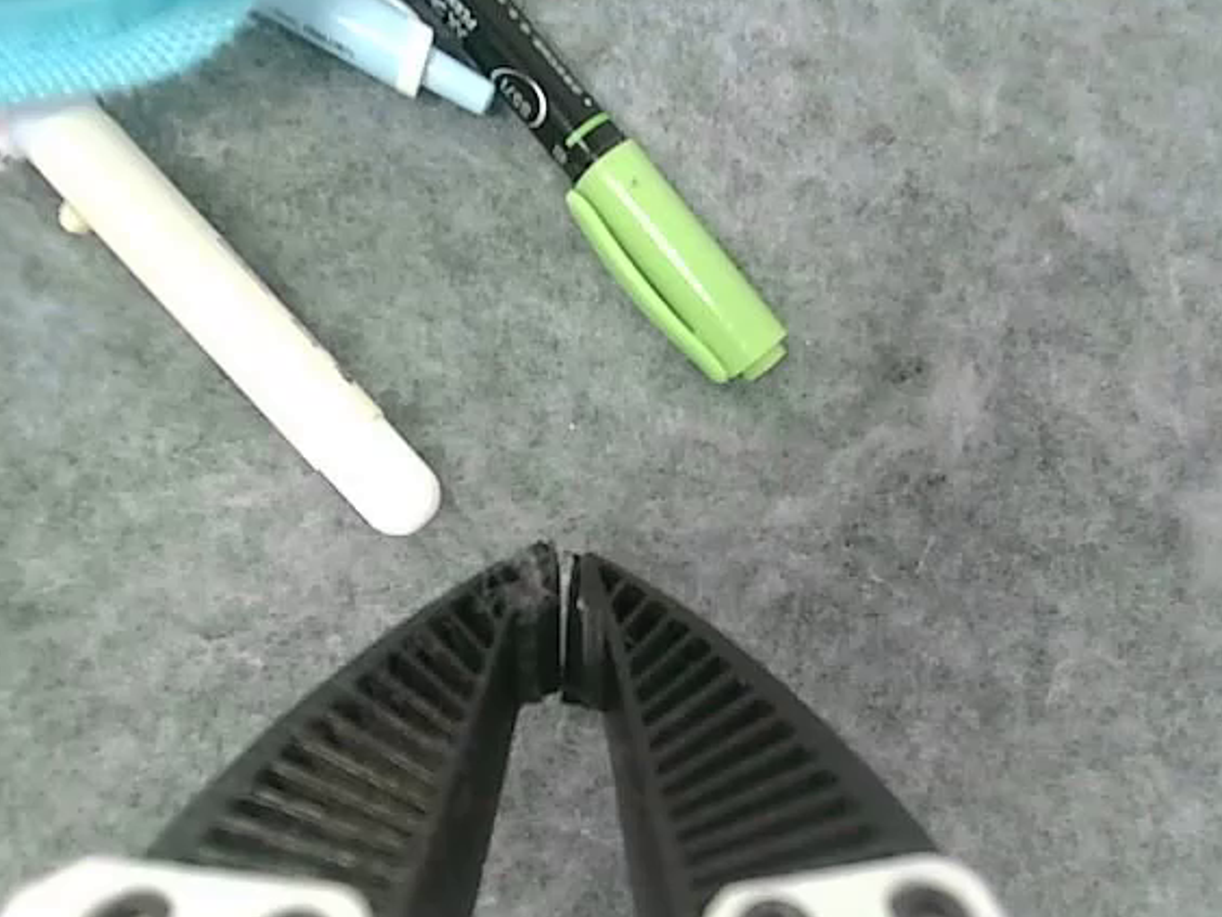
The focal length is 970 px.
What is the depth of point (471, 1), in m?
0.150
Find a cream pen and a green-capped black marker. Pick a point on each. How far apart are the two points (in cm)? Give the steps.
Cream pen: at (226, 315), depth ≈ 13.4 cm
Green-capped black marker: at (668, 269), depth ≈ 14.6 cm
Difference across the image ≈ 6.1 cm
Depth difference = 14.6 − 13.4 = 1.2 cm
Straight-line distance = √(difference across the image² + depth difference²) = √(6.1² + 1.2²) = 6.2 cm
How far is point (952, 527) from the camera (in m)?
0.159
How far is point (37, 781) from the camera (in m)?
0.131
